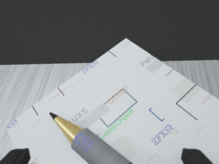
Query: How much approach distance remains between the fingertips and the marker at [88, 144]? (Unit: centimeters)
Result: 0.7 cm forward.
